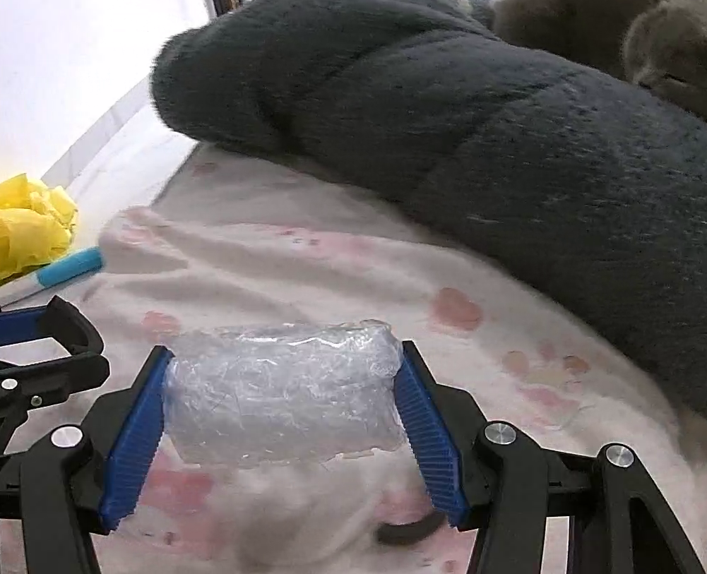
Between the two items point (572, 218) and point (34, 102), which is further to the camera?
point (34, 102)

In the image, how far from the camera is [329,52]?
0.27 m

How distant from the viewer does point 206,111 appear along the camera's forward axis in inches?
12.19

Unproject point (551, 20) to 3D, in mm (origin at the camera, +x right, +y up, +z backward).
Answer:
(176, 210, -284)

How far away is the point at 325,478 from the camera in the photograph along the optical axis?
0.18m

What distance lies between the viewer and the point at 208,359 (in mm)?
102

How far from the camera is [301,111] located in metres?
0.30

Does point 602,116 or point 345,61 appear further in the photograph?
point 345,61

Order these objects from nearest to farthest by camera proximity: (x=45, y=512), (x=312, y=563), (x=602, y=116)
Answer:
(x=45, y=512) < (x=312, y=563) < (x=602, y=116)

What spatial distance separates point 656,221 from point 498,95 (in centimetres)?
11.4

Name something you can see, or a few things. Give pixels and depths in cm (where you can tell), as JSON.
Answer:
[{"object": "black ring", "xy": [407, 532]}, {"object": "yellow bag", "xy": [19, 227], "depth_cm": 79.8}]

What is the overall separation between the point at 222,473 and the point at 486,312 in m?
0.16

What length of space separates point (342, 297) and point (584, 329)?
0.14 metres

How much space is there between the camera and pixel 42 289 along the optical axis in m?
0.84

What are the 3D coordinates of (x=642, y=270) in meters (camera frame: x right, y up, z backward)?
(0.146, 0.003, -0.182)

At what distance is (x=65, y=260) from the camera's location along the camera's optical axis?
2.823ft

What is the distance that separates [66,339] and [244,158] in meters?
0.22

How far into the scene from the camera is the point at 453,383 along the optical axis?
21.5 centimetres
